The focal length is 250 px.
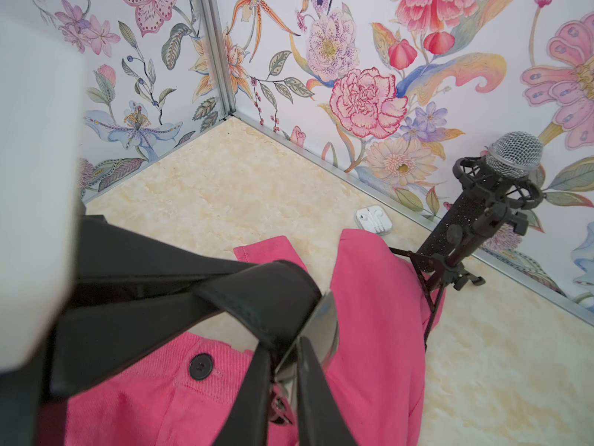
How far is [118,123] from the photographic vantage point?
574mm

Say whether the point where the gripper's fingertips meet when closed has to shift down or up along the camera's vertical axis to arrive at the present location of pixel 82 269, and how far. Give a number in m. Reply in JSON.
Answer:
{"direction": "up", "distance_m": 0.034}

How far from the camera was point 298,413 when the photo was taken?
76 mm

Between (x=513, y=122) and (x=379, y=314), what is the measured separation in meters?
0.31

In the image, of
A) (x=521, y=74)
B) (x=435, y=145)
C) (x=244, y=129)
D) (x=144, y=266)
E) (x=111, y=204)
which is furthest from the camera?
(x=244, y=129)

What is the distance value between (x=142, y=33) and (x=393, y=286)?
694 millimetres

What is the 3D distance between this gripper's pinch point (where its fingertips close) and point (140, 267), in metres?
0.06

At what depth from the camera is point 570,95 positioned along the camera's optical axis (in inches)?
12.14

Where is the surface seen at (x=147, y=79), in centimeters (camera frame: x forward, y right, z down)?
(57.4, -36.3, -32.6)

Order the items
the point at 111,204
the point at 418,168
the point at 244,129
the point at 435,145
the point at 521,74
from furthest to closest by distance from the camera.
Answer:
the point at 244,129 → the point at 111,204 → the point at 418,168 → the point at 435,145 → the point at 521,74

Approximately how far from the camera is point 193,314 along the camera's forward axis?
0.09 meters

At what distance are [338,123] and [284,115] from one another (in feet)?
0.55

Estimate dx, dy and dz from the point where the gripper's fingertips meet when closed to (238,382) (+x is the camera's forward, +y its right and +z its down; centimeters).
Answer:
(22.7, -7.2, 14.3)

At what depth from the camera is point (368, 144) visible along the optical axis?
0.52 m

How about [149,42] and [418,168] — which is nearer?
[418,168]

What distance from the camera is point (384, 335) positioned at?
14.02 inches

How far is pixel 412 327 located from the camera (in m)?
0.35

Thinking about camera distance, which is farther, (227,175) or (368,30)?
(227,175)

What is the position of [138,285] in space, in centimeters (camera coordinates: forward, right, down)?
(8.5, -5.6, 2.0)

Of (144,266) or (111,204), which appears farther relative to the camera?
(111,204)

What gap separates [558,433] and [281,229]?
1.475 ft

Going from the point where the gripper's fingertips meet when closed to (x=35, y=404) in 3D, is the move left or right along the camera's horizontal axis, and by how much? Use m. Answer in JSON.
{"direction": "left", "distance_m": 0.059}

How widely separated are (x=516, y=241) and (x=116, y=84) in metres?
0.85

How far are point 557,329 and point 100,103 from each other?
930mm

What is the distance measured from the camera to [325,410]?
0.07m

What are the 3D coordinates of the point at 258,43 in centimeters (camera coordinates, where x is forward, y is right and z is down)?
(56.4, -9.0, -39.2)

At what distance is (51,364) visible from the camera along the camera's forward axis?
2.52 inches
